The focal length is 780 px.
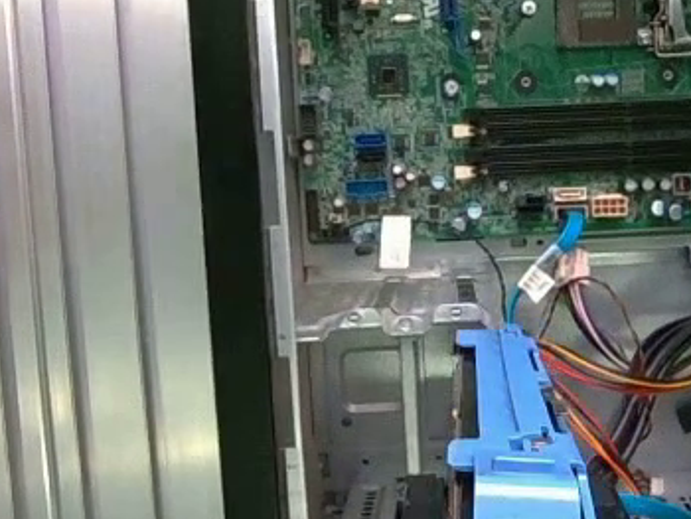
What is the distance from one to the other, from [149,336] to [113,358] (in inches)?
0.90

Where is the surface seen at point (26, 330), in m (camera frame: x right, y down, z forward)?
(-0.174, 0.039, 0.464)

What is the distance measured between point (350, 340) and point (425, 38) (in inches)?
6.62

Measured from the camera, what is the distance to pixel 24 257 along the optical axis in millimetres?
459

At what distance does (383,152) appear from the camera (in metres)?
0.402

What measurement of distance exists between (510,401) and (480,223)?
23.3cm

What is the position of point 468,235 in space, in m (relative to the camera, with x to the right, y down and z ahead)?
(0.065, -0.012, 0.408)

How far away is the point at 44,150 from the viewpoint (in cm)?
45.1

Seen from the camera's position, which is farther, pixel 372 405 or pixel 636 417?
pixel 372 405

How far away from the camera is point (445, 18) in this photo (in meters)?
0.393

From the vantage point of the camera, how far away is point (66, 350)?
46.2 cm

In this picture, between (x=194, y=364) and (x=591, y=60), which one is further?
(x=194, y=364)

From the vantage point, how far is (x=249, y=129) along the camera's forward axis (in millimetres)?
259

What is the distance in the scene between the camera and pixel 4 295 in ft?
1.520

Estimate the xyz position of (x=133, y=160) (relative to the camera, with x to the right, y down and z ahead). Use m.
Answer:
(-0.115, -0.055, 0.446)

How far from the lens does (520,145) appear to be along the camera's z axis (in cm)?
39.4

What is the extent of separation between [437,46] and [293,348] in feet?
0.655

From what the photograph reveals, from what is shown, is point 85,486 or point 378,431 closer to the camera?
point 378,431

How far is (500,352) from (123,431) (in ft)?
0.985

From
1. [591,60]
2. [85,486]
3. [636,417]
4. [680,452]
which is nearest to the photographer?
[636,417]

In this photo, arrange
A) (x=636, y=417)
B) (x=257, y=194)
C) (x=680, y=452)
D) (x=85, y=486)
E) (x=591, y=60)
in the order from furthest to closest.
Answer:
(x=85, y=486)
(x=680, y=452)
(x=591, y=60)
(x=636, y=417)
(x=257, y=194)

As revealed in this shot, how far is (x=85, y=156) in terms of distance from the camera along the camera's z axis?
0.449 metres

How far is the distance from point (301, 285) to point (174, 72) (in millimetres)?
137
